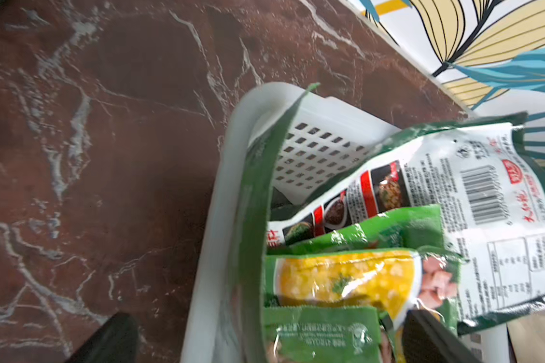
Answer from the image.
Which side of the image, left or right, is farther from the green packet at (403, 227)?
Left.
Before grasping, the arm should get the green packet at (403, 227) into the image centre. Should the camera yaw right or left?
Right.
